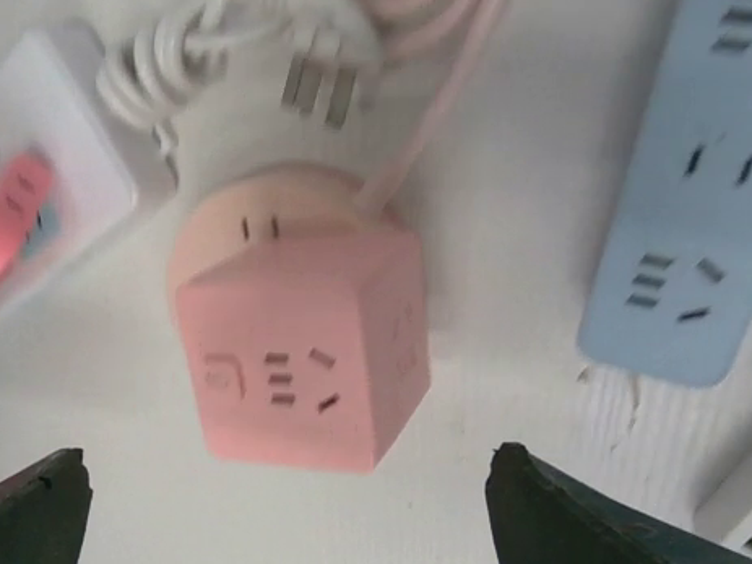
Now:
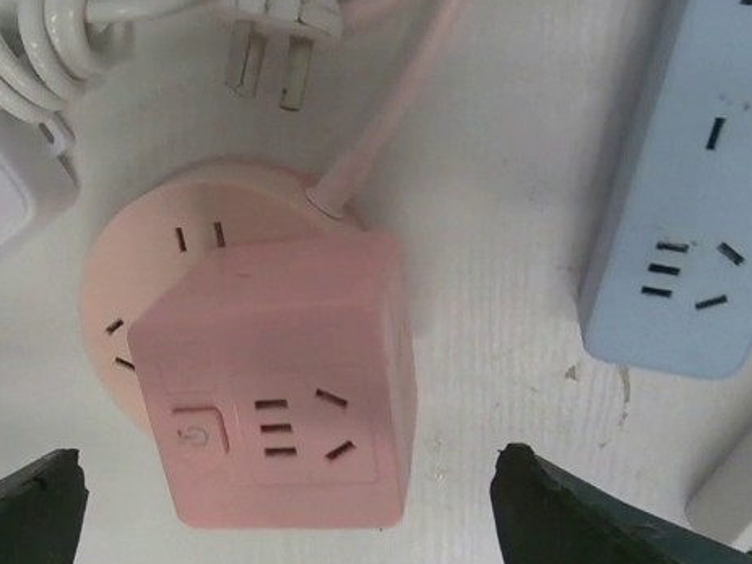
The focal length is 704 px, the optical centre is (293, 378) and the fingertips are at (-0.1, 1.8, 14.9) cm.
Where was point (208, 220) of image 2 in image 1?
[268, 214]
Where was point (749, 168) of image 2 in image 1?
[726, 191]
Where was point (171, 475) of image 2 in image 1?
[202, 411]
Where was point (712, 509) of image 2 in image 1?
[711, 518]
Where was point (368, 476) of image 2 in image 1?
[349, 426]
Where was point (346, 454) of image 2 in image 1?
[332, 406]
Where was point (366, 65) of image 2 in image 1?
[410, 93]
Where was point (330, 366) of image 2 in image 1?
[323, 332]
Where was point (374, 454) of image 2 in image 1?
[354, 408]
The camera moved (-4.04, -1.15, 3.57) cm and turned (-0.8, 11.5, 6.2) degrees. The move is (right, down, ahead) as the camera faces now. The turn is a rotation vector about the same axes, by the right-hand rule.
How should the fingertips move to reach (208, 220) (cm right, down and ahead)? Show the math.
Same point in image 1: (268, 214)
Lens distortion: small
With the camera's turn undone = (268, 214) rotated by (0.8, -11.5, -6.2) degrees = (104, 210)
Shift in x = 104 - 208 = -104 px
Pixels from centre = 104 - 293 = -189 px
Depth = (focal length * move right - pixels from centre * move ahead) / shift = (704 * (-4.04) - (-189) * 3.57) / (-104) = (-2844.16 - (-674.73)) / (-104) = -2169.43 / (-104) = 20.9 cm
Right of the camera = (x - centre x) * depth / focal length = (208 - 293) * 20.9 / 704 = -2.5 cm
Down from the camera = (y - centre y) * depth / focal length = (220 - 378) * 20.9 / 704 = -4.7 cm
Offset = (right, down, depth) - fingertips = (-2.5, -4.7, 20.9) - (-0.1, 1.8, 14.9) = (-2.4, -6.5, 6.0) cm
Between the fingers? no
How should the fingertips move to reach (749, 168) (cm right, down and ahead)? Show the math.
Same point in image 1: (726, 191)
Lens distortion: small
With the camera's turn undone = (726, 191) rotated by (0.8, -11.5, -6.2) degrees = (532, 163)
Shift in x = 532 - 749 = -217 px
Pixels from centre = 532 - 293 = 239 px
Depth = (focal length * move right - pixels from centre * move ahead) / shift = (704 * (-4.04) - 239 * 3.57) / (-217) = (-2844.16 - 853.23) / (-217) = -3697.39 / (-217) = 17.0 cm
Right of the camera: about 11.2 cm
Down from the camera: about -5.1 cm
Offset = (right, down, depth) - fingertips = (11.2, -5.1, 17.0) - (-0.1, 1.8, 14.9) = (11.3, -6.9, 2.1) cm
Between the fingers? no
